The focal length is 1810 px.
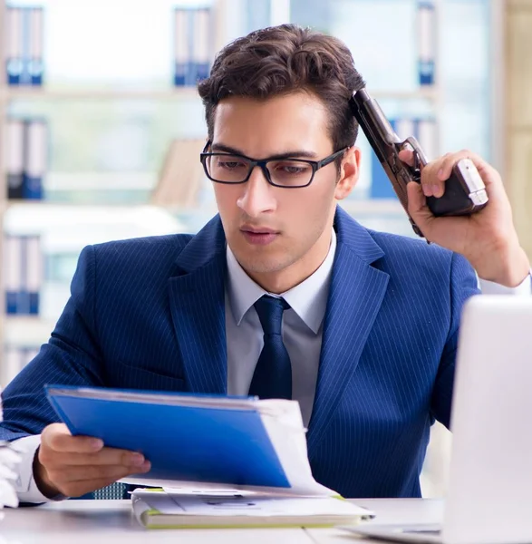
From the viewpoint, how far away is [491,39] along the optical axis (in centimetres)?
700

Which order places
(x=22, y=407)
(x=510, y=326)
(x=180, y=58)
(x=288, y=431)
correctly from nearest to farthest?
1. (x=510, y=326)
2. (x=288, y=431)
3. (x=22, y=407)
4. (x=180, y=58)

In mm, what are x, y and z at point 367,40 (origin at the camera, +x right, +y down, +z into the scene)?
(398, -909, 7105)

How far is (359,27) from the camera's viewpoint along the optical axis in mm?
7090

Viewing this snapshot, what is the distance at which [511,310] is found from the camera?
66.7 inches

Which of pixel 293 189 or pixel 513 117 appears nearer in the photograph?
pixel 293 189

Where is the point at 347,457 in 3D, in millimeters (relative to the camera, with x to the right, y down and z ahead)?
(141, 321, 3135)

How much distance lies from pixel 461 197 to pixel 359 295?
0.28 metres

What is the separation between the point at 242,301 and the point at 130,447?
106 cm

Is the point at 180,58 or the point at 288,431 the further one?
the point at 180,58

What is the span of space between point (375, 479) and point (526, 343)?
152 cm

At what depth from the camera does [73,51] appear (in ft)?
22.6

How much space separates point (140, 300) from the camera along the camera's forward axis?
11.0ft

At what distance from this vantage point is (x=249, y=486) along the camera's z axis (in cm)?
247

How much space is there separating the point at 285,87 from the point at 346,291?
39 centimetres

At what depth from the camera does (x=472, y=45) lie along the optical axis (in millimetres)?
7094

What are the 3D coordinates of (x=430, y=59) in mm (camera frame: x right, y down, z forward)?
(634, -821, 6992)

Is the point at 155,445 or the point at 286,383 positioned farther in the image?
the point at 286,383

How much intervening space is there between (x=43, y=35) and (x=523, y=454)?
5.28 m

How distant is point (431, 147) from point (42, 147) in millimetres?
1477

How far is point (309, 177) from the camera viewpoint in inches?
129

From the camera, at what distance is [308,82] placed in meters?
3.39

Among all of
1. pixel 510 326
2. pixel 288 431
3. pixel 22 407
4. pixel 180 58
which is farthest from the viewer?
pixel 180 58
